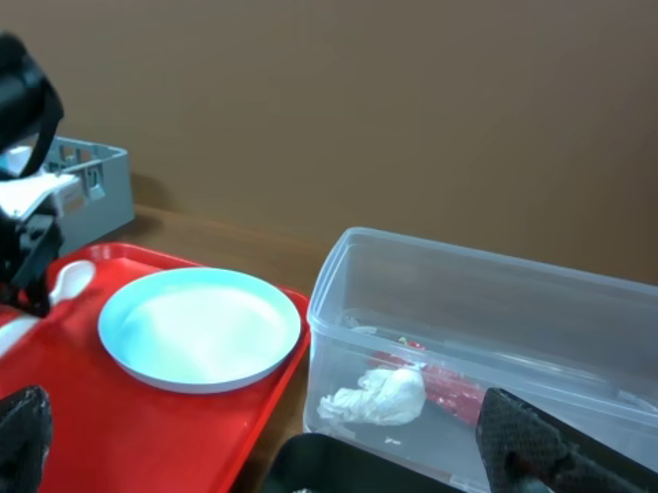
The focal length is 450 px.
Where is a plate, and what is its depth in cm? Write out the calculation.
Position in the image: (200, 323)
Edge pixels: (99, 330), (299, 330)
Size in the image = 299 - 99 = 200 px
True size ≈ 17.8 cm
Depth = focal length × true size / size in the image = 450 × 17.8 / 200 = 40.0 cm
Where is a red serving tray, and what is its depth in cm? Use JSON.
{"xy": [148, 438], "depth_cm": 30.5}
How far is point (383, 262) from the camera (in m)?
0.418
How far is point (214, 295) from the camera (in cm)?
47.2
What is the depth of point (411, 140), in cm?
53.6
